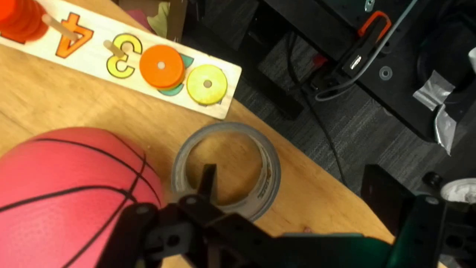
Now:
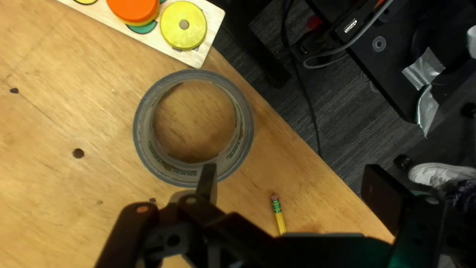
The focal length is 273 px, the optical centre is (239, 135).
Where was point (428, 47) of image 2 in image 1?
[434, 70]
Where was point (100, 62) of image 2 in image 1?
[137, 123]
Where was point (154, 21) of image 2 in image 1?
[181, 83]
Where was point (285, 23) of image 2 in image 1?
[290, 59]
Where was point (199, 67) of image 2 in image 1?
[223, 117]
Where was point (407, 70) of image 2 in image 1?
[417, 93]
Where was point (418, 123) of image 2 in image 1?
[438, 142]
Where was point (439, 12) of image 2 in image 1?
[438, 37]
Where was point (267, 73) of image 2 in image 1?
[279, 107]
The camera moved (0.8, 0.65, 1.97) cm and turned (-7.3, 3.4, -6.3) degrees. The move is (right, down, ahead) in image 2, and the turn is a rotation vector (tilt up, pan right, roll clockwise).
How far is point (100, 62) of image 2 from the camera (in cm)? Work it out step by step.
In image 1: (137, 123)
Lens distortion: small
Without the rotation = (137, 123) rotated by (7.3, -3.4, 6.3) degrees = (120, 74)
Shift in x = 120 - 100 = 20 px
Pixels from centre = 120 - 239 = -119 px
Depth = (focal length * move right - pixels from centre * move ahead) / shift = (273 * 0.8 - (-119) * 1.97) / 20 = (218.4 - (-234.43)) / 20 = 452.83 / 20 = 22.6 cm
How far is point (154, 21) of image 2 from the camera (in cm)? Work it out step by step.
In image 1: (181, 83)
Lens distortion: small
Without the rotation = (181, 83) rotated by (7.3, -3.4, 6.3) degrees = (170, 38)
Shift in y = 38 - 21 = 17 px
Pixels from centre = 38 - 135 = -97 px
Depth = (focal length * move down - pixels from centre * move ahead) / shift = (273 * 0.65 - (-97) * 1.97) / 17 = (177.45 - (-191.09)) / 17 = 368.54 / 17 = 21.7 cm
